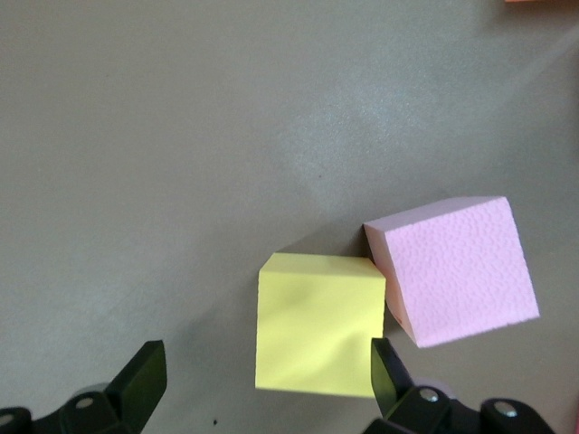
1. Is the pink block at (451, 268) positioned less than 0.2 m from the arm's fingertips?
yes
